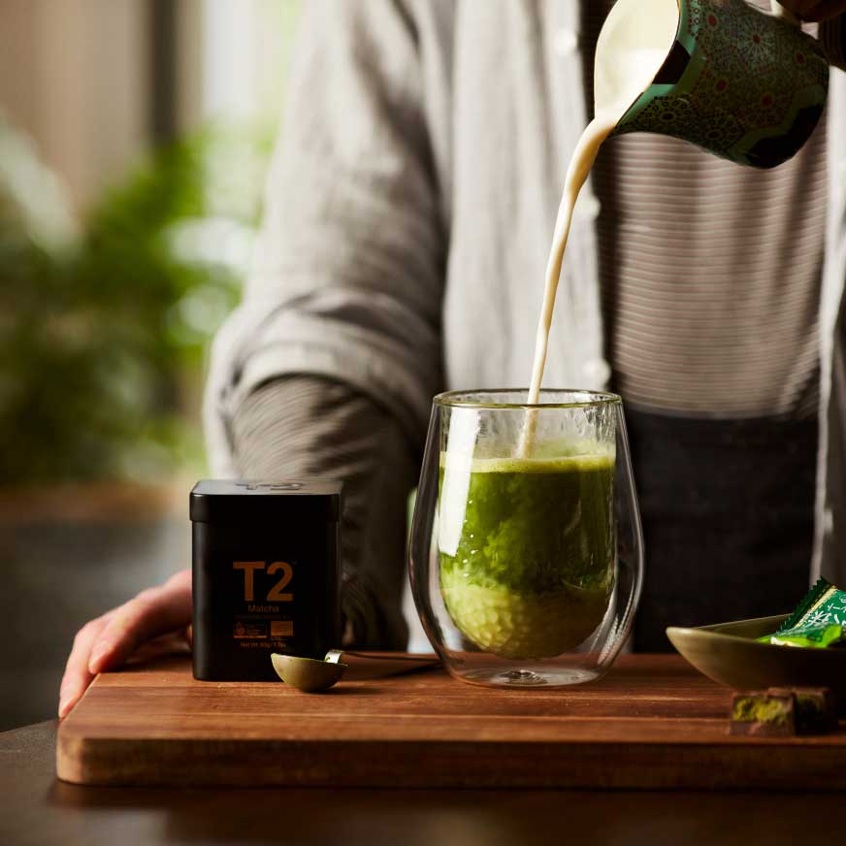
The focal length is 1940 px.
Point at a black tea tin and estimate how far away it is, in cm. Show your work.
Location: (264, 574)
Edge pixels: (244, 679), (279, 483)
Size in the image = √((279 - 244)² + (679 - 483)²) = 199 px
Actual size ≈ 7.7 cm
Depth = focal length · actual size / size in the image = 1940 · 7.7 / 199 = 75.1 cm
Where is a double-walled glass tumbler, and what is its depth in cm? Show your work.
Location: (526, 536)
Edge pixels: (526, 393), (526, 687)
Size in the image = 687 - 393 = 294 px
Actual size ≈ 11.4 cm
Depth = focal length · actual size / size in the image = 1940 · 11.4 / 294 = 75.2 cm
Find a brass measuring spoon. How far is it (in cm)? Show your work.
Location: (325, 668)
Edge pixels: (276, 672), (436, 659)
Size in the image = √((436 - 276)² + (672 - 659)²) = 161 px
Actual size ≈ 6.1 cm
Depth = focal length · actual size / size in the image = 1940 · 6.1 / 161 = 73.5 cm
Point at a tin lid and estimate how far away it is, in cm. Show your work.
Location: (265, 501)
Edge pixels: (191, 503), (339, 499)
Size in the image = √((339 - 191)² + (503 - 499)²) = 148 px
Actual size ≈ 5.7 cm
Depth = focal length · actual size / size in the image = 1940 · 5.7 / 148 = 74.7 cm
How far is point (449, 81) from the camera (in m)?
1.027
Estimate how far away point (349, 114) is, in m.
1.021
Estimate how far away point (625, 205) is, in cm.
99.2
